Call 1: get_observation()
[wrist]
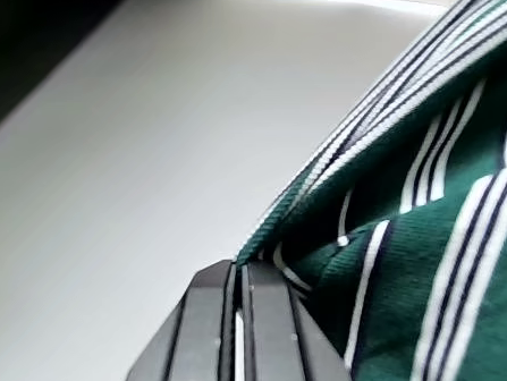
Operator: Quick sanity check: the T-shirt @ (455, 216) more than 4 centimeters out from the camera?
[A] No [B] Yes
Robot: [B] Yes
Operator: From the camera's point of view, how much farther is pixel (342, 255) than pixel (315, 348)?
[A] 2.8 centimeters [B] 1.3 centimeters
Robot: [A] 2.8 centimeters
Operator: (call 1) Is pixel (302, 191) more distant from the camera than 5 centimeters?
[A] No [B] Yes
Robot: [B] Yes
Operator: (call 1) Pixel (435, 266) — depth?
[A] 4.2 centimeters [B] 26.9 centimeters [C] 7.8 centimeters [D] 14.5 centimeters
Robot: [C] 7.8 centimeters
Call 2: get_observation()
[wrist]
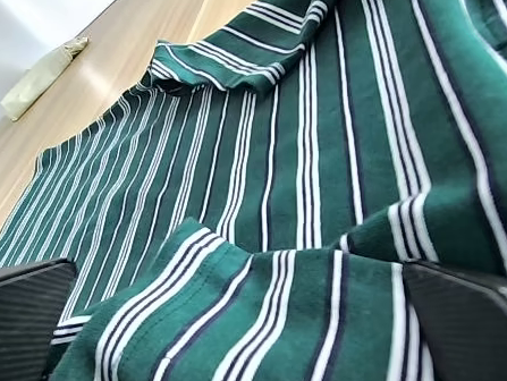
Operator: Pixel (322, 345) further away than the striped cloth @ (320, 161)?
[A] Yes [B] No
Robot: [B] No
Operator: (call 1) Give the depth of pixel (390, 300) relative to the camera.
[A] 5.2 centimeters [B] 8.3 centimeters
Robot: [B] 8.3 centimeters
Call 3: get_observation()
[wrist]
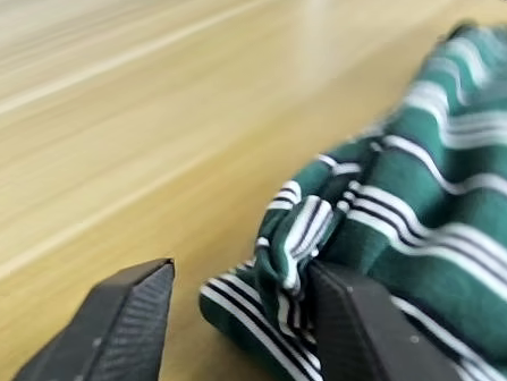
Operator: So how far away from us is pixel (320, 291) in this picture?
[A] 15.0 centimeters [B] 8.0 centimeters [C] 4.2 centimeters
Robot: [B] 8.0 centimeters
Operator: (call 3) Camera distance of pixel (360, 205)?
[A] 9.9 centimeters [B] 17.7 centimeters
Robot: [A] 9.9 centimeters
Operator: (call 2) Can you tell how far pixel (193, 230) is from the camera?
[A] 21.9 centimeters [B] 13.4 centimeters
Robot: [B] 13.4 centimeters
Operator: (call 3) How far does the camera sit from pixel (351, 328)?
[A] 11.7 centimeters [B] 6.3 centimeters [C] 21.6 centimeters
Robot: [B] 6.3 centimeters
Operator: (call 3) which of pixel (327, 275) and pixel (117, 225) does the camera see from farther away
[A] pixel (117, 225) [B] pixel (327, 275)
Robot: [A] pixel (117, 225)
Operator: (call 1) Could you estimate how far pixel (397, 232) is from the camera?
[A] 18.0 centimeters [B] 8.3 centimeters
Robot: [B] 8.3 centimeters
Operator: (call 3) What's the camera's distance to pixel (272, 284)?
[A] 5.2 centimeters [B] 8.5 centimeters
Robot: [B] 8.5 centimeters
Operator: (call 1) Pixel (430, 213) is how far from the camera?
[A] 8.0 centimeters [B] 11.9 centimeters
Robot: [A] 8.0 centimeters
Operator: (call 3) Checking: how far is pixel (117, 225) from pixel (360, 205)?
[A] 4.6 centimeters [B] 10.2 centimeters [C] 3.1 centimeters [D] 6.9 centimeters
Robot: [B] 10.2 centimeters
